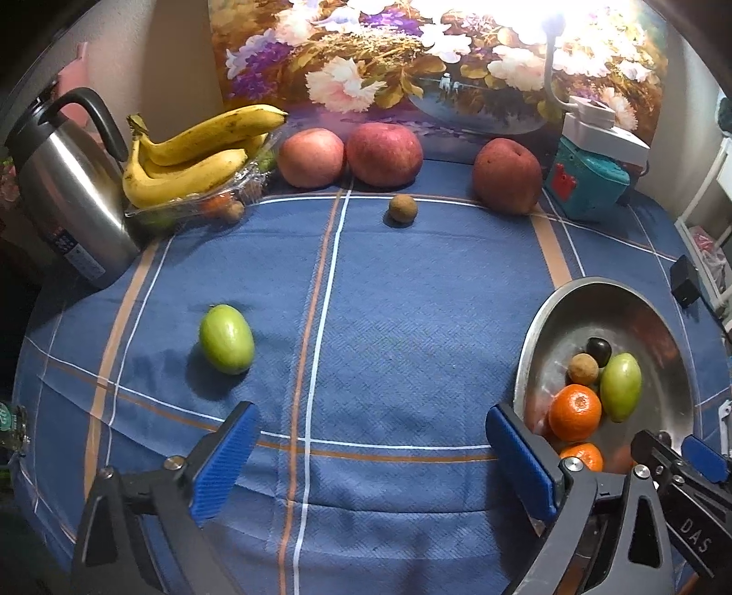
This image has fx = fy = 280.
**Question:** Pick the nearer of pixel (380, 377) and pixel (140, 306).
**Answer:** pixel (380, 377)

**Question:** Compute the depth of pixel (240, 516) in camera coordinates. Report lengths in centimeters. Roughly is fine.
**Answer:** 14

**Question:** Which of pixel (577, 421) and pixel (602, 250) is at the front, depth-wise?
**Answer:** pixel (577, 421)

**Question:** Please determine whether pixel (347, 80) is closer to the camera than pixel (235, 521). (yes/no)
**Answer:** no

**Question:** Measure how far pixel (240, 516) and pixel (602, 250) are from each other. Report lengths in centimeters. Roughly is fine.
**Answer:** 42

